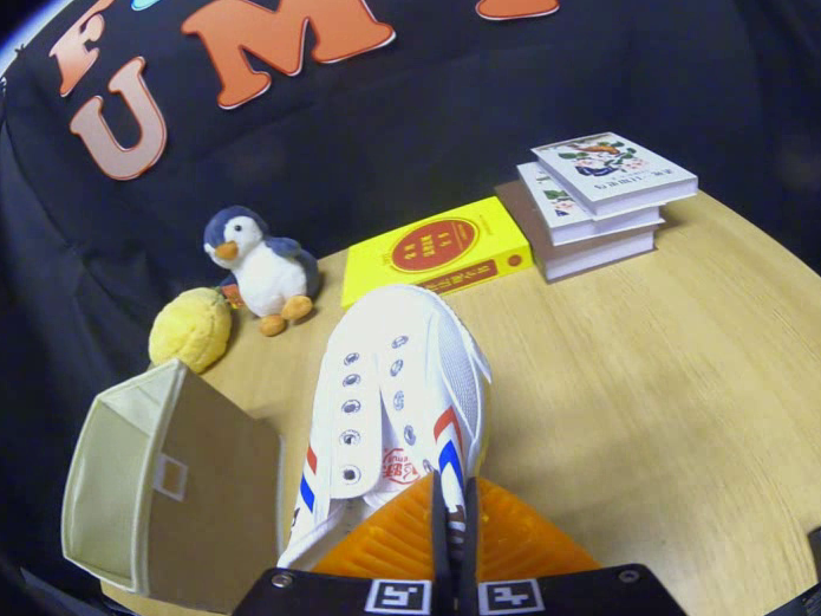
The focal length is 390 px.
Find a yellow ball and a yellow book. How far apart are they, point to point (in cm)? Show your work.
Yellow ball: at (191, 324), depth ≈ 50.7 cm
Yellow book: at (455, 250), depth ≈ 50.5 cm
Gap in the image plane ≈ 42.7 cm
Depth gap = 50.7 − 50.5 = 0.2 cm
Straight-line distance = √(gap in the image plane² + depth gap²) = √(42.7² + 0.2²) = 42.7 cm
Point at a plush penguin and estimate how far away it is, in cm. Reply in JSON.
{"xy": [271, 265], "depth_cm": 52.7}
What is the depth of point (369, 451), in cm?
14.5
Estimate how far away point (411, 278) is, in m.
0.48
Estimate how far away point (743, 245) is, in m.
0.40
